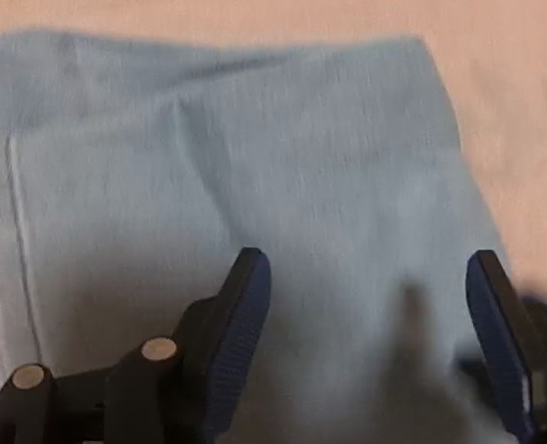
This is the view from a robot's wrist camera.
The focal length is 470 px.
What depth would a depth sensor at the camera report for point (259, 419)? 13.1 cm
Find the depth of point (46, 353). 12.4 cm
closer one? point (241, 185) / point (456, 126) point (241, 185)
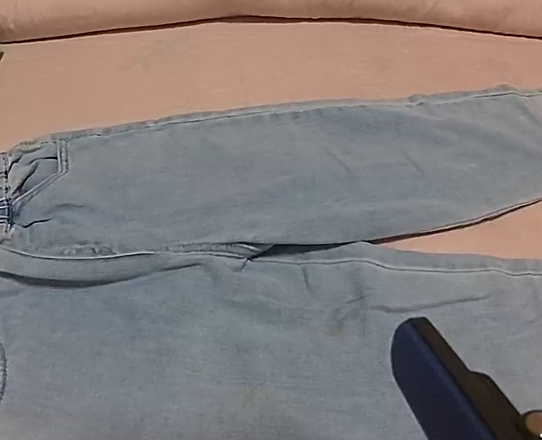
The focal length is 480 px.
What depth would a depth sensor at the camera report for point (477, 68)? 53.0 cm
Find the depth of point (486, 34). 58.9 cm
